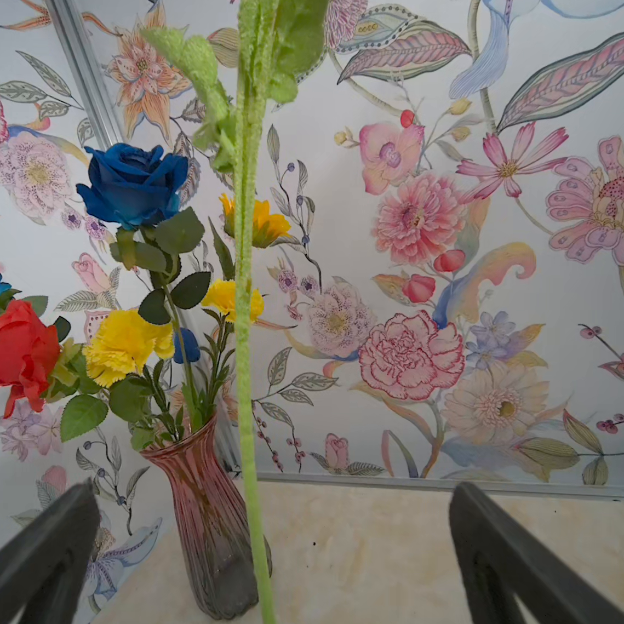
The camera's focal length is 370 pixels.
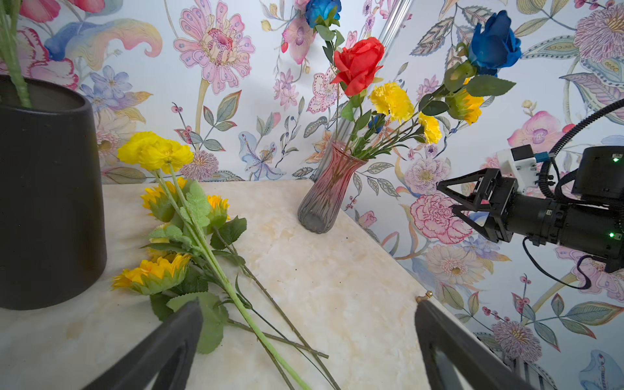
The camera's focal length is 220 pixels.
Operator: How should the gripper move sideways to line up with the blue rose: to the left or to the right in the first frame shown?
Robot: left
